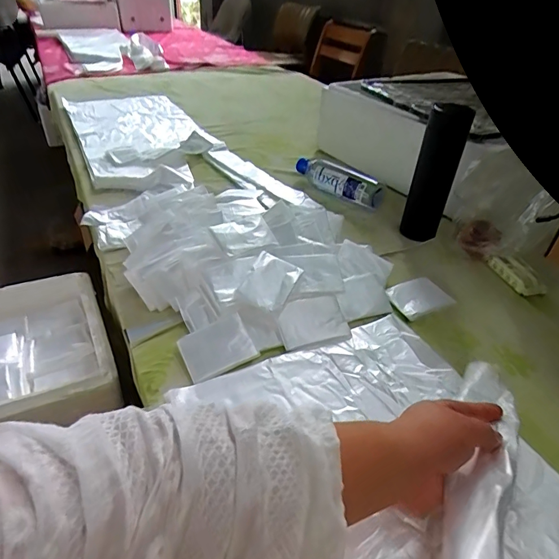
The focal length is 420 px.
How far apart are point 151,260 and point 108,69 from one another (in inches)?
51.41

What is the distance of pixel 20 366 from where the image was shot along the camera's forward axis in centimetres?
58.3

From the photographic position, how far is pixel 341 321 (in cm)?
55.4

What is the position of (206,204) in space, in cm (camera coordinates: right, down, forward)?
(-12.1, -12.6, 69.6)

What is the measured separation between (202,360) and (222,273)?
0.418ft

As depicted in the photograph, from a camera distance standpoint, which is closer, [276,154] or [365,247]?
[365,247]

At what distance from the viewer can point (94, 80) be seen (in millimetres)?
1521

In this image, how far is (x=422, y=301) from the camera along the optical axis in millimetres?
605

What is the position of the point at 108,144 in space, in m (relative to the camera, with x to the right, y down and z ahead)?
(-0.433, -0.342, 1.055)

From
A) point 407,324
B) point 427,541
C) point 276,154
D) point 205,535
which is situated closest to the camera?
point 205,535

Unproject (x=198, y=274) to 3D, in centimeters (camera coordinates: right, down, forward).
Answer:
(-11.3, -0.7, 58.1)

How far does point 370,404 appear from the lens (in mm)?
465

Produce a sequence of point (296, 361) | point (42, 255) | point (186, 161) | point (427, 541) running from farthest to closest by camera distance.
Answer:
1. point (42, 255)
2. point (186, 161)
3. point (296, 361)
4. point (427, 541)

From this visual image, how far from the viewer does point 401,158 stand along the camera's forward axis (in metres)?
1.009

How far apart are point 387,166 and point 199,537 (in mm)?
953

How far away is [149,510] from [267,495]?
7.3 cm

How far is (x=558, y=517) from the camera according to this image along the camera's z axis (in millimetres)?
377

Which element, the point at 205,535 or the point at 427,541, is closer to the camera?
the point at 205,535

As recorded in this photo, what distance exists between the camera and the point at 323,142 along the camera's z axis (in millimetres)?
1088

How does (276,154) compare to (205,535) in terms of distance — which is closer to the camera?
(205,535)

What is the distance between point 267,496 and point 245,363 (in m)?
0.242

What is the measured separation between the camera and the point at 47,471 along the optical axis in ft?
0.682

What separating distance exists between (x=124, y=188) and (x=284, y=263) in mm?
474
